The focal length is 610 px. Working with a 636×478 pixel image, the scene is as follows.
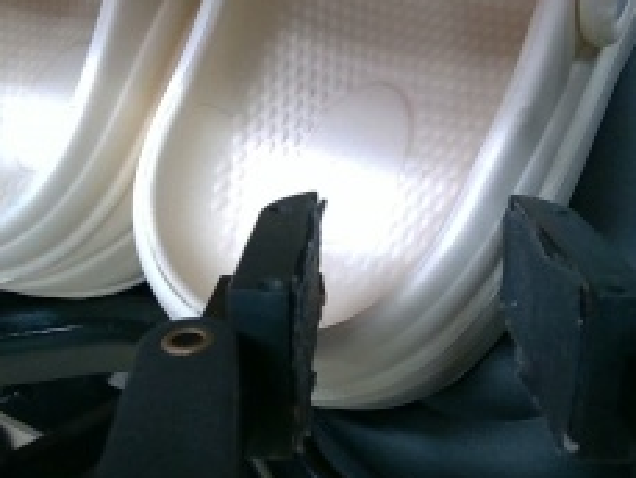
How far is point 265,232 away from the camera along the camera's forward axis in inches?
3.46

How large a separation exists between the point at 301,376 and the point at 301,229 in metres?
0.021

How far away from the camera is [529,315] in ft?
0.287

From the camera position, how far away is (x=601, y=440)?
0.247 ft

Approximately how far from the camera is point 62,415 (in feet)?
0.879

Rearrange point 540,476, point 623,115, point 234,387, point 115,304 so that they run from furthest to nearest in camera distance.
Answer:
point 115,304 > point 623,115 > point 540,476 > point 234,387

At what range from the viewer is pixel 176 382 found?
0.210 feet

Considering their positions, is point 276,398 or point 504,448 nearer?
point 276,398

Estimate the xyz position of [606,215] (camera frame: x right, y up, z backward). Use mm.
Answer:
(69, 6, -140)

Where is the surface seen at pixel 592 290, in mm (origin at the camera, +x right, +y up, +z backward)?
(33, -6, -71)

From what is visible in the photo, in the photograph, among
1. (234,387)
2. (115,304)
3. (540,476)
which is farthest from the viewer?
(115,304)

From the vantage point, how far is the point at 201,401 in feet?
0.201

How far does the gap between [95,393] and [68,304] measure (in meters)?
0.111

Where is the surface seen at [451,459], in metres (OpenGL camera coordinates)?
(0.029, -0.047, -0.130)

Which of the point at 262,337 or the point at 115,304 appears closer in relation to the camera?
the point at 262,337

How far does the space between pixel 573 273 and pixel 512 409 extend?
0.062 m

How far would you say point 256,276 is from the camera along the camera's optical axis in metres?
0.076

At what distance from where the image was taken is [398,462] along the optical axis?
0.132m

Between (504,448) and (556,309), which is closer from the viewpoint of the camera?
(556,309)

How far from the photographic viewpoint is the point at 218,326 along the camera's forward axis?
7.3 cm

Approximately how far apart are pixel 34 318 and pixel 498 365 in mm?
127

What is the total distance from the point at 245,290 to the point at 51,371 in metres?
0.127
